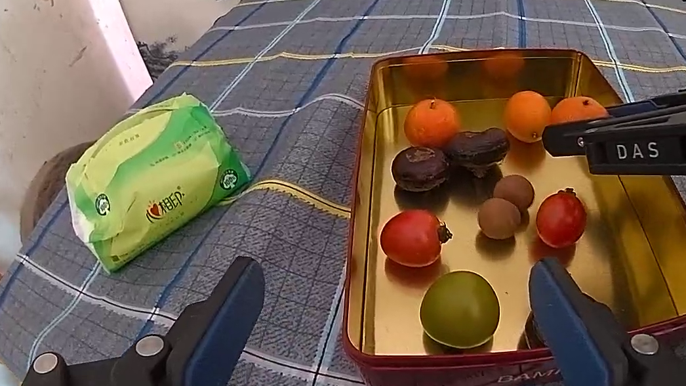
Prompt: Which has the shorter real-world length, the dark brown wrinkled round fruit near (499,218) or the green tissue pack?
Response: dark brown wrinkled round fruit

Prompt: Given that the dark brown wrinkled round fruit near (499,218) won't move, must the green tissue pack go left or right to reach it?
Response: right

Prompt: As seen in the frame, should the green fruit near (459,304) be carried up or down to reach the green tissue pack?
Response: up

Prompt: Quick one: the red fruit near (412,236) narrower than 1.5 cm?
Response: No.

Prompt: The green tissue pack: which way does the green fruit near (459,304) have to move to get there, right or left?
Response: left

Prompt: Direction in the image for moving the dark brown wrinkled round fruit near (499,218) to the green fruit near (459,304)? Answer up or down.
Response: down

Prompt: As seen in the frame, should the green tissue pack be carried up or down to reach the red fruit near (412,236)?
Response: down

